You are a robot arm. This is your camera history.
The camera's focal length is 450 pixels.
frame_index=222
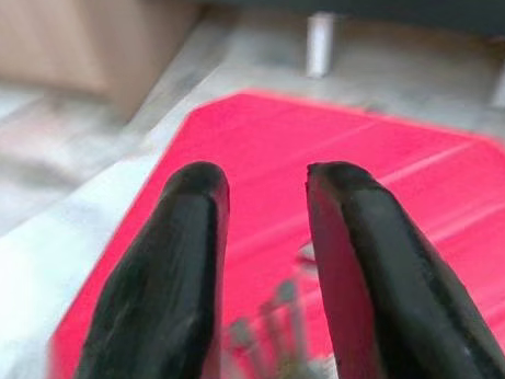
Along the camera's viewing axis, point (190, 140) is 31 centimeters out.
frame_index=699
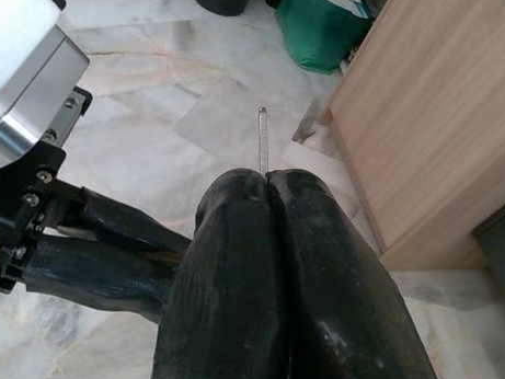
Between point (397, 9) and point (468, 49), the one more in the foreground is point (468, 49).
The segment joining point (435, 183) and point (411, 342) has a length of 99 centimeters.
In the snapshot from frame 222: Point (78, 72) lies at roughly 85 centimeters from the camera.
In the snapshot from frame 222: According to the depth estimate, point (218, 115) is 33 centimeters from the camera.
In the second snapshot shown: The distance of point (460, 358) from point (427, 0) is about 86 centimeters.
